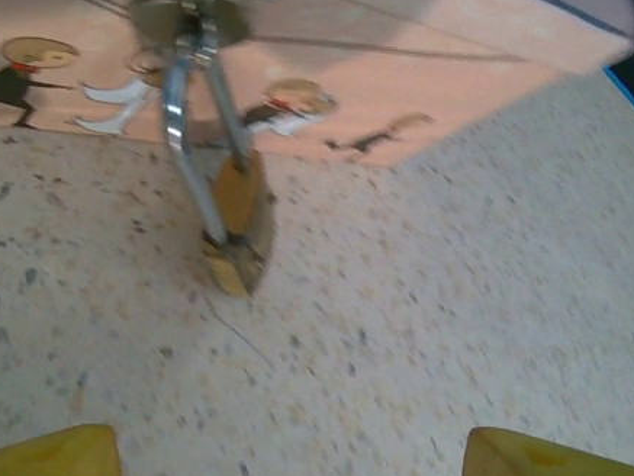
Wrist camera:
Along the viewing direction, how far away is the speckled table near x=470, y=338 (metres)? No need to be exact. approximately 0.21 metres
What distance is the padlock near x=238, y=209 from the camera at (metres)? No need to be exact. approximately 0.13 metres
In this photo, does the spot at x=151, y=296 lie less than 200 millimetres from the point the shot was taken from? yes
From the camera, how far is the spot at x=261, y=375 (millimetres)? approximately 151 millimetres
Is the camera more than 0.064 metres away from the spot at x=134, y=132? yes
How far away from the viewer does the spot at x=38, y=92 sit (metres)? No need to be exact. approximately 0.11 metres
